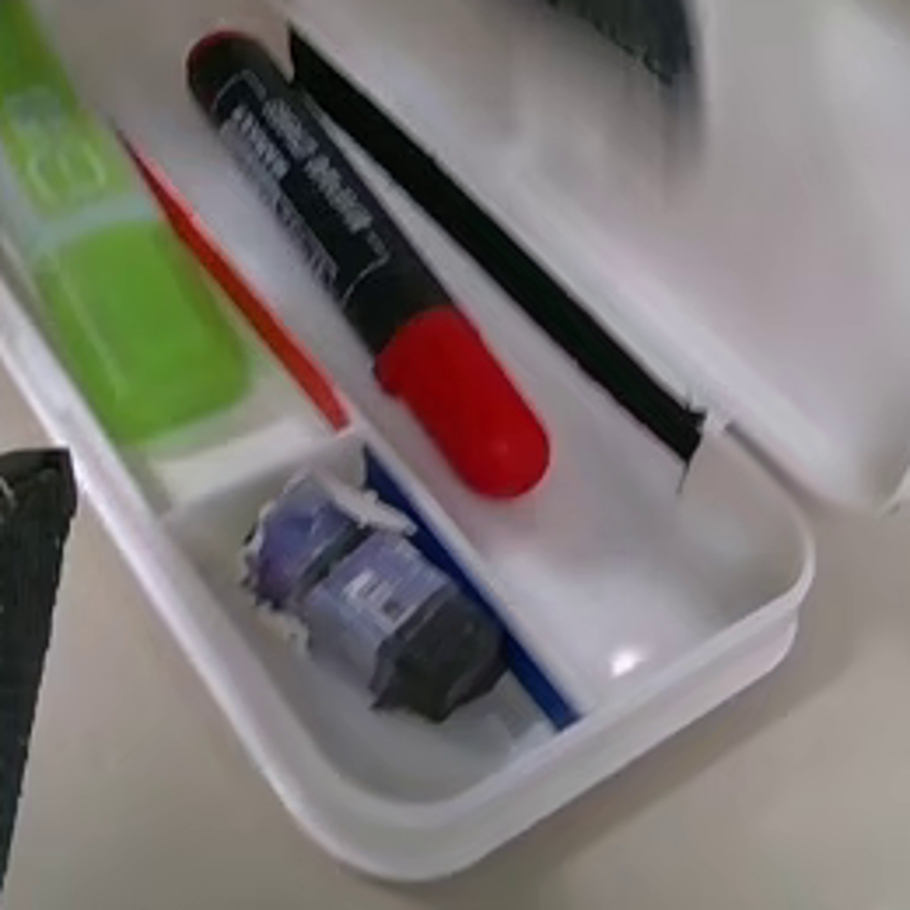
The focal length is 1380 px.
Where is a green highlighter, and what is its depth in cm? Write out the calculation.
Position in the image: (145, 337)
Edges: (7, 236), (129, 161)
Apparent span = sqrt((129 - 7)^2 + (236 - 161)^2) = 143 px
Real span: about 2.6 cm
Depth = focal length * real span / apparent span = 1380 * 2.6 / 143 = 25.1 cm
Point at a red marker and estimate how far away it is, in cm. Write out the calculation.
Position in the image: (439, 372)
Edges: (330, 291), (404, 237)
Apparent span = sqrt((404 - 330)^2 + (291 - 237)^2) = 92 px
Real span: about 1.6 cm
Depth = focal length * real span / apparent span = 1380 * 1.6 / 92 = 24.0 cm
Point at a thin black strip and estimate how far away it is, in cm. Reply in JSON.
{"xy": [348, 103], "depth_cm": 28.4}
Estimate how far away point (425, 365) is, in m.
0.231
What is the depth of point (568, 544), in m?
0.221
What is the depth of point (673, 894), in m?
0.191
